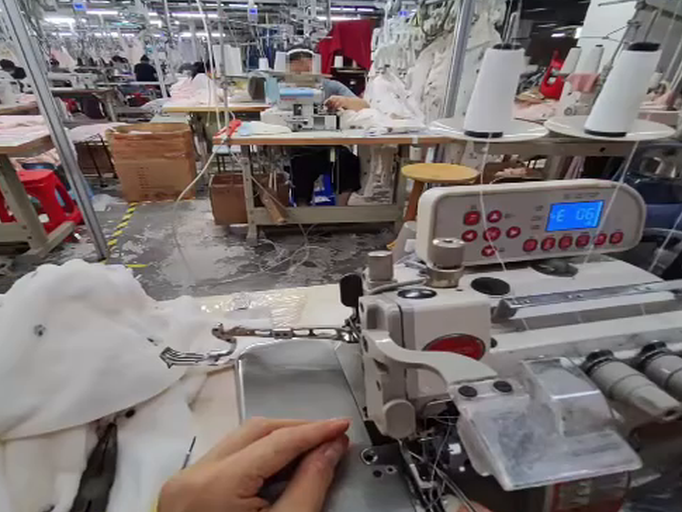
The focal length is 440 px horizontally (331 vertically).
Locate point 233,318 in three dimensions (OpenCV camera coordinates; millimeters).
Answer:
(-138, 104, 554)

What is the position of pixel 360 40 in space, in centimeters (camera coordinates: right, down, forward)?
(12.5, -199.4, 308.5)

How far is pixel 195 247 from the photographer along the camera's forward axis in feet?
7.932

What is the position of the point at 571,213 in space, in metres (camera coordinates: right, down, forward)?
(0.147, -0.036, 0.286)

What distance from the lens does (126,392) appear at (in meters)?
0.368

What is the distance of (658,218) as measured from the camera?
1.430 ft

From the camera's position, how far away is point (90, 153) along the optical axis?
3.603 meters

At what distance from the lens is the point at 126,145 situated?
308.9 centimetres

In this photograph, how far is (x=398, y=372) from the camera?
0.210m

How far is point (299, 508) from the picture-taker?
0.662 feet

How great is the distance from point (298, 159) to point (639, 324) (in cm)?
226.9

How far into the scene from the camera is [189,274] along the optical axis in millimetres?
2148

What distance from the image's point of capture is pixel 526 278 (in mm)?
282
